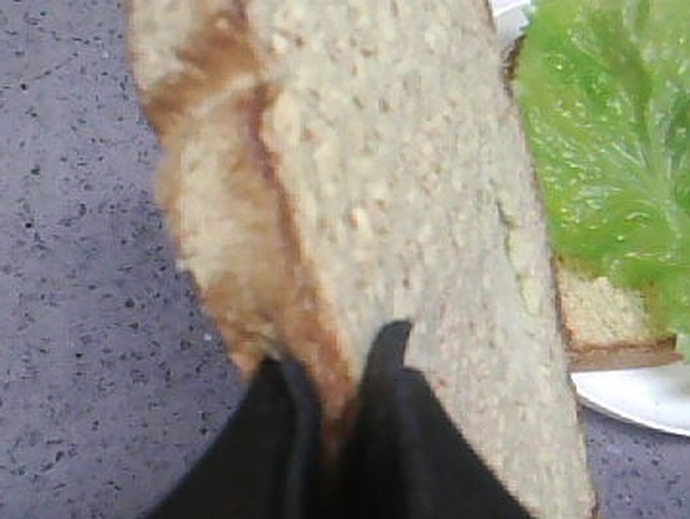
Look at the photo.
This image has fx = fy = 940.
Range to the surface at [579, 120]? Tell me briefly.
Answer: That's 12.7 in.
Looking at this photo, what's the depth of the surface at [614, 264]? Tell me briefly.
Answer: It's roughly 12.1 in from the lens.
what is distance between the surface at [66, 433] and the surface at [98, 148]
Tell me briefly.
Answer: Roughly 3.8 in.
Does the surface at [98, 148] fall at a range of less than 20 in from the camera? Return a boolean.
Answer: true
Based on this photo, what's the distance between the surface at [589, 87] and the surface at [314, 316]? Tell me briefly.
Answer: Estimated: 9.5 in.
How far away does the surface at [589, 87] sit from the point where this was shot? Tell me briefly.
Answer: 12.9 in, roughly.
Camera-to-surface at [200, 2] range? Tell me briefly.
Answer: That's 4.5 in.
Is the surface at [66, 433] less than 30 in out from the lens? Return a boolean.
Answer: true
